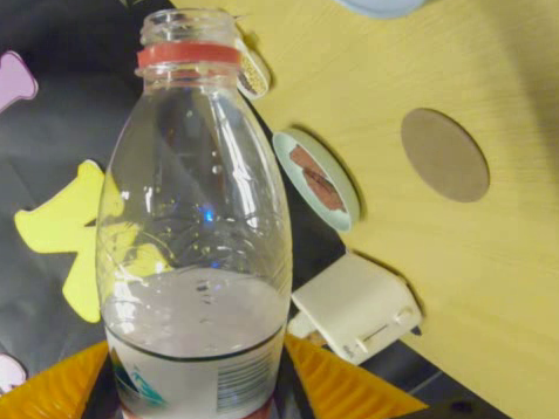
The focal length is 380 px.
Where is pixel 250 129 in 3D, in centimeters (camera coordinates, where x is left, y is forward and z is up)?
(0.8, 10.2, 2.5)

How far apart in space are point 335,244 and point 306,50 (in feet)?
1.684

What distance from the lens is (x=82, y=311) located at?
741 millimetres

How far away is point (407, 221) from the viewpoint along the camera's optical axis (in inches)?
17.43

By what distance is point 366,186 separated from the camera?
47.6cm

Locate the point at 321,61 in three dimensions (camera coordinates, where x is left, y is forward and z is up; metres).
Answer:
(-0.049, 0.355, 0.169)

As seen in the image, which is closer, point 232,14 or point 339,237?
point 232,14

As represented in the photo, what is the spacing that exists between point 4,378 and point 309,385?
1.027 metres

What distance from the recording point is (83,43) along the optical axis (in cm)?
68.2

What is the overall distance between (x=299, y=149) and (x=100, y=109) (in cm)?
47.1

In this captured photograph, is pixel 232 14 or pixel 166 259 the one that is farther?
pixel 232 14

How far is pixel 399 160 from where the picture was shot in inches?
14.64

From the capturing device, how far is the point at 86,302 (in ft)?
2.435

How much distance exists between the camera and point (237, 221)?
0.095 m

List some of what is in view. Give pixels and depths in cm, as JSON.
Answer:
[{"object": "uncapped bottle", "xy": [195, 255], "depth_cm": 9.2}]

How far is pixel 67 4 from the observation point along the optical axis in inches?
25.44

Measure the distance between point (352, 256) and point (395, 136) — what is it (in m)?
0.422

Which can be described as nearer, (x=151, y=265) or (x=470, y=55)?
(x=151, y=265)
